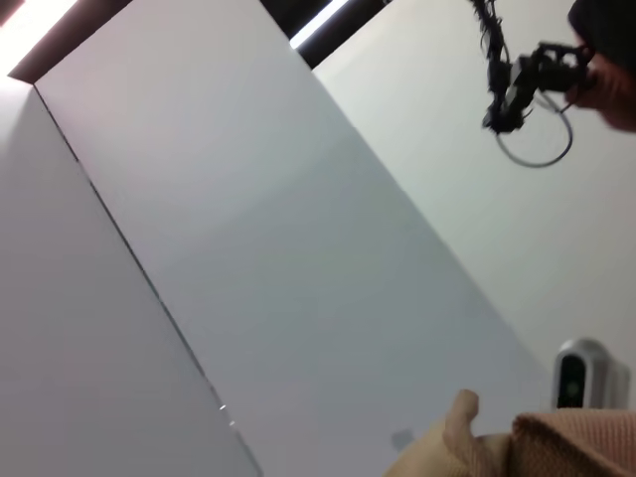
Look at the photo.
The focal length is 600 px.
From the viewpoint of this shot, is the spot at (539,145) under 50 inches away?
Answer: nope
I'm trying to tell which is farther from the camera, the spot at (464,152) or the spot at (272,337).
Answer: spot at (464,152)
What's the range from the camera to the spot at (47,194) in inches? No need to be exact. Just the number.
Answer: 37
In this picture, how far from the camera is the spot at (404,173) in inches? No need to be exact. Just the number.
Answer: 81
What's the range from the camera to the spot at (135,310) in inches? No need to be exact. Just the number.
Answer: 35
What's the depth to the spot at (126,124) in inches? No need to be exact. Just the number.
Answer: 41
